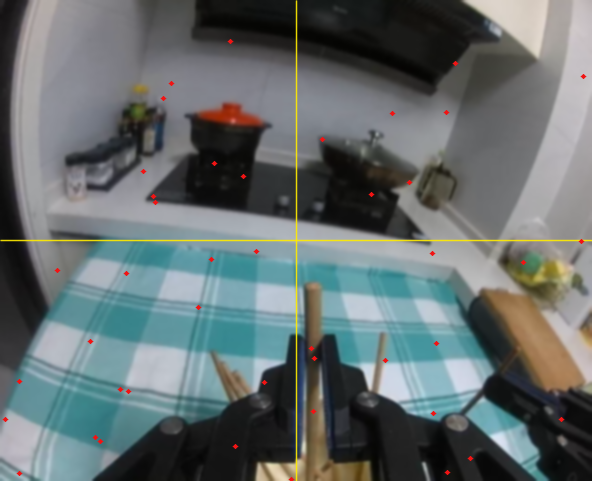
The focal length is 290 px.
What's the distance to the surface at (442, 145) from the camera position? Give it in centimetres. 107.8
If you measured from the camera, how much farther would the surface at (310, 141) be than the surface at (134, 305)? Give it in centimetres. 64.5
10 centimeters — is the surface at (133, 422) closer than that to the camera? No
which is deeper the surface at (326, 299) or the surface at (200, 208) surface at (200, 208)
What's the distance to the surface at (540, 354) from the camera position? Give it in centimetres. 39.1
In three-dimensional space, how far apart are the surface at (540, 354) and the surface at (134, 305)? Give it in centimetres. 77.5
